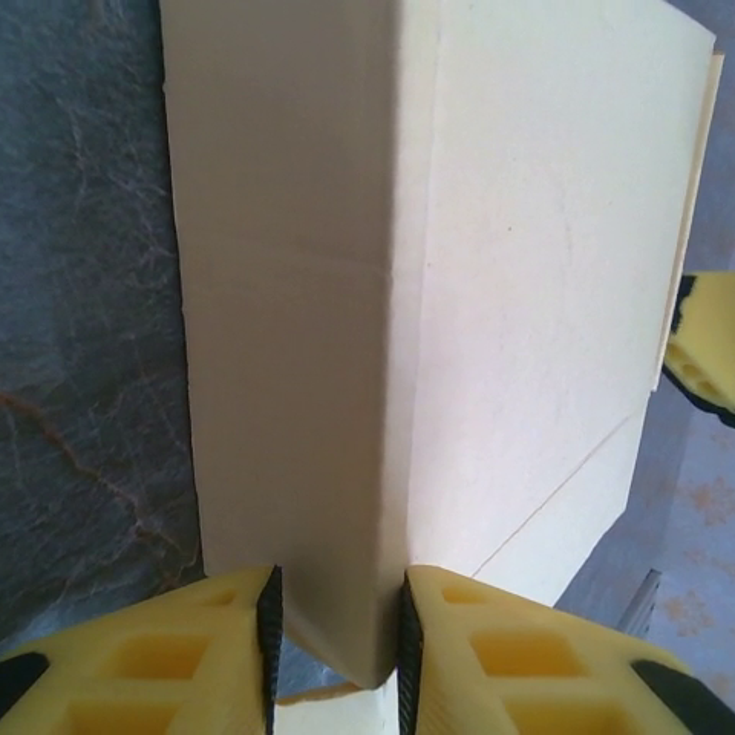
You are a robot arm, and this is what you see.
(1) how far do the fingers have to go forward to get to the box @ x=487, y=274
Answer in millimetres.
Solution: 23 millimetres
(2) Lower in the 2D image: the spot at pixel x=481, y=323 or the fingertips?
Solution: the fingertips
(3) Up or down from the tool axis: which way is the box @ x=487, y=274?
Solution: up
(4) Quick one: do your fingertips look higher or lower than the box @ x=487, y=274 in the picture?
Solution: lower
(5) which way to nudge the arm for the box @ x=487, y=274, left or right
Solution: right
